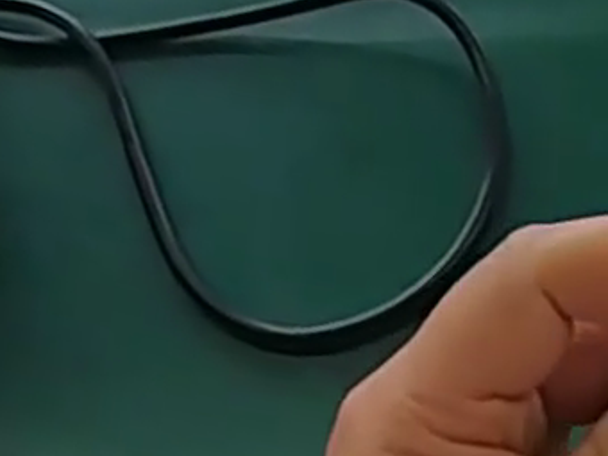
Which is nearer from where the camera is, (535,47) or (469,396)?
(469,396)

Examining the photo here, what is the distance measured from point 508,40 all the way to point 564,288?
20.8 cm

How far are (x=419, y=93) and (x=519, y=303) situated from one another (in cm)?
19.9

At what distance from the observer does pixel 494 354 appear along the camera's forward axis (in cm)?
20.3

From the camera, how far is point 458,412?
0.21 meters

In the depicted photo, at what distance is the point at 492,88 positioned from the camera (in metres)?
0.37

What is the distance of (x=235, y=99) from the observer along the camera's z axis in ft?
1.32

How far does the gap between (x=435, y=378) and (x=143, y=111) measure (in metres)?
0.22

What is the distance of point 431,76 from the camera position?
0.40 meters

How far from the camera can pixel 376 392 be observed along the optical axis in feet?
0.69

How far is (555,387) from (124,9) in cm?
25.9

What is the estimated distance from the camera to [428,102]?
0.39m

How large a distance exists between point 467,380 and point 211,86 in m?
0.22

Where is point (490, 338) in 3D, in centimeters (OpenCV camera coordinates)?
(3.1, 1.8, 20.2)

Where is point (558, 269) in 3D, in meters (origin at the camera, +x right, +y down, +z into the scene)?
(0.041, 0.007, 0.199)

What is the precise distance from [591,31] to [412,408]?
22.4 cm

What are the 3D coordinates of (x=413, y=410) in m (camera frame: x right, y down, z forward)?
(0.018, 0.030, 0.206)

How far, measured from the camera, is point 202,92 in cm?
40.4

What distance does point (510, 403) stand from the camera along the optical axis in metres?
0.21

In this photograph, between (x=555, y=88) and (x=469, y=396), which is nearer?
(x=469, y=396)
